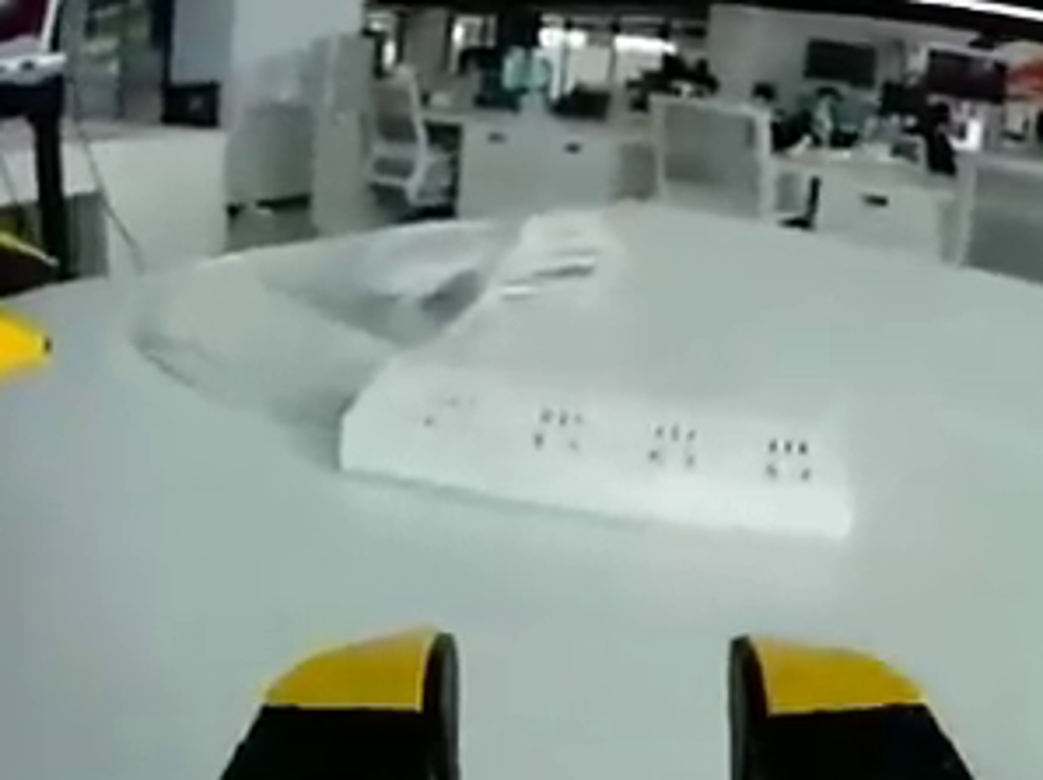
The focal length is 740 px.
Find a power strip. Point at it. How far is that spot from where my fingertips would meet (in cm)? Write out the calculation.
Where the fingertips would meet: pixel (663, 627), depth ≈ 12.8 cm
Power strip: pixel (446, 428), depth ≈ 29.0 cm
Forward = object depth − fingertip depth = 29.0 − 12.8 = 16.2 cm
Right of the fingertips ≈ -7.3 cm
Down from the fingertips ≈ -1.4 cm
Straight-line distance = √(forward² + right² + down²) = √(16.2² + (-7.3)² + (-1.4)²) = 17.8 cm
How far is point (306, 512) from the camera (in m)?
0.260
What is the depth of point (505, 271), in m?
0.507
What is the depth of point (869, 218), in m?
2.208
